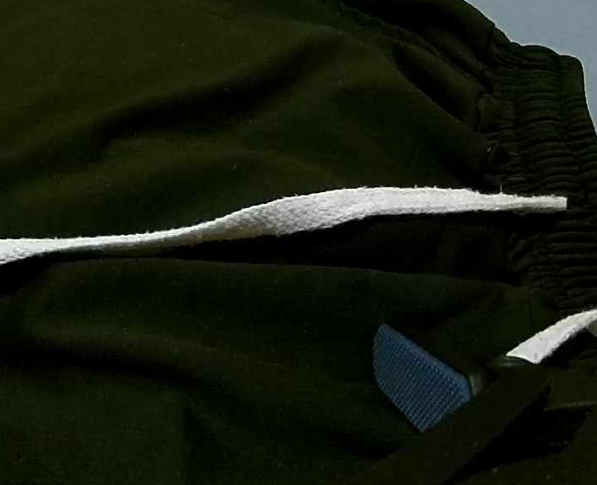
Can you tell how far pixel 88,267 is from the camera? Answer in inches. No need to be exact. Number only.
5
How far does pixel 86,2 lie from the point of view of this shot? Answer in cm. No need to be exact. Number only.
25
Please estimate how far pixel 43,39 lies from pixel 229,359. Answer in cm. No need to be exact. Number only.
16
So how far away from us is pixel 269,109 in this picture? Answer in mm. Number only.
196
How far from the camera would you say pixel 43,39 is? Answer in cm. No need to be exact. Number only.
22
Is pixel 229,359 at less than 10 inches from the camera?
yep
